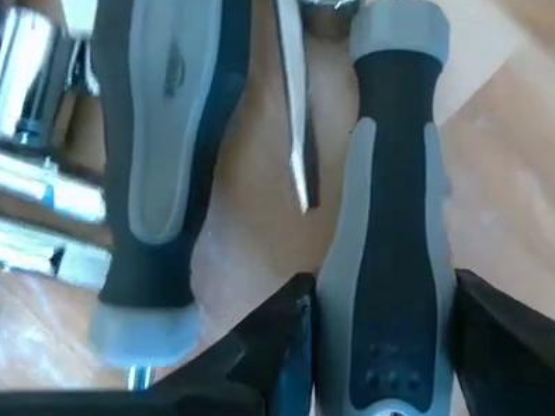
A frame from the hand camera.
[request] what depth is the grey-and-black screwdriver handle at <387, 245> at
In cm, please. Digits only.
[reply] 8.8
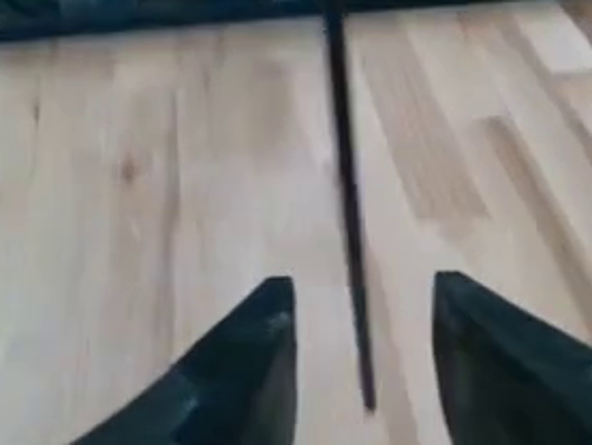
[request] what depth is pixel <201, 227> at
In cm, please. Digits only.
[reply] 39.3
